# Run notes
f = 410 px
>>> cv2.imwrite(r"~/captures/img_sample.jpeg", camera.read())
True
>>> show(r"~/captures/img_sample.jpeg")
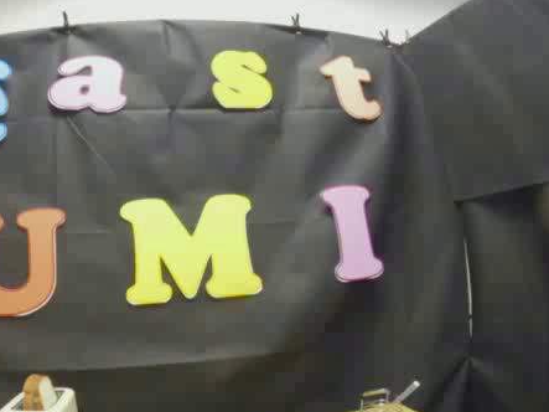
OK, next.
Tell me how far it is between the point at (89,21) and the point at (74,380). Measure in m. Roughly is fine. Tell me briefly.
I'd say 1.32 metres.
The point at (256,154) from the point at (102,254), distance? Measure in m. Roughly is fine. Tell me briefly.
They're about 0.54 metres apart.
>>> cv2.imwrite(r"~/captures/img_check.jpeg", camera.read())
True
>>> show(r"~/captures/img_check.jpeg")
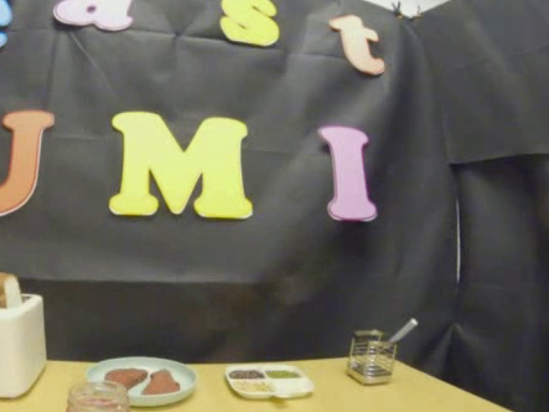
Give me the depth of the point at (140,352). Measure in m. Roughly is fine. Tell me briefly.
It's 0.83 metres away.
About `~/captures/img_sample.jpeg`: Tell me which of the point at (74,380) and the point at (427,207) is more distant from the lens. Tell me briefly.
My answer is the point at (427,207).
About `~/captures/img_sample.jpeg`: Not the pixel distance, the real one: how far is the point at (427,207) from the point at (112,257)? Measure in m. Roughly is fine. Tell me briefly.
About 0.99 metres, straight-line.
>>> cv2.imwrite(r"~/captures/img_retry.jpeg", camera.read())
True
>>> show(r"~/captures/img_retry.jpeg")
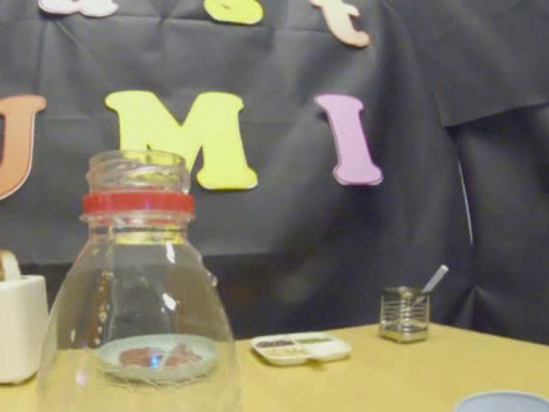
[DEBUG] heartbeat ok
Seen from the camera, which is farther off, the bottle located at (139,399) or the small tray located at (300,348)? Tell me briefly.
The small tray, I'd say.
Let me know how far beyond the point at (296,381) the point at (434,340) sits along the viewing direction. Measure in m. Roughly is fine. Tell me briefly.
Close to 0.26 metres.
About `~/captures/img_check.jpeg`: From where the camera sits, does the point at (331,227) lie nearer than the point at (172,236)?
nope
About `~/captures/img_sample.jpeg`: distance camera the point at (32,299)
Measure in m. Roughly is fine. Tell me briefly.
It's about 0.84 metres away.
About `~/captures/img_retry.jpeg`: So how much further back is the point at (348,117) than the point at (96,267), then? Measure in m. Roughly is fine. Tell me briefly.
It's 1.06 metres farther away.
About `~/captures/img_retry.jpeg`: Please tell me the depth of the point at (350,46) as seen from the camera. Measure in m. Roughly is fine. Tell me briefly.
1.26 metres from the camera.
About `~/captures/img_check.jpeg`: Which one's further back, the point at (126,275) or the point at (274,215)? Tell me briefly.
The point at (274,215) is further away.
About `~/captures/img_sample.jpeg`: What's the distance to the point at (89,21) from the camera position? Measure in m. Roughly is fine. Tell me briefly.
Depth: 1.19 metres.
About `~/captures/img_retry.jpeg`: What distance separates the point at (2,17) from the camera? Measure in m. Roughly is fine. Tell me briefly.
Around 0.86 metres.
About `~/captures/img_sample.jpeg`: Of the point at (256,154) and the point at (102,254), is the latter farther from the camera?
nope
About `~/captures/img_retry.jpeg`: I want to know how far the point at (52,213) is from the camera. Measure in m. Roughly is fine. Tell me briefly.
Around 0.77 metres.
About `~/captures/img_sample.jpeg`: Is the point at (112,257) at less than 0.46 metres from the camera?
nope
